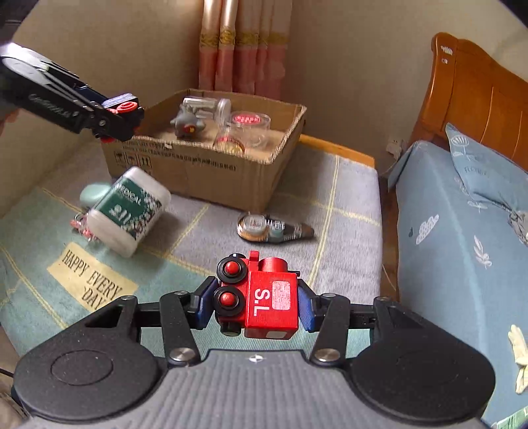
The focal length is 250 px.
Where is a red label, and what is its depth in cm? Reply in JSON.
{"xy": [243, 118], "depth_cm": 38.5}
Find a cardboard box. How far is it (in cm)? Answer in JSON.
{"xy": [193, 169], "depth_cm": 27.6}
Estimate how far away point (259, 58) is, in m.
0.771
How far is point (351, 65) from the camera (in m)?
1.004
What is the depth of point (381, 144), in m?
1.235
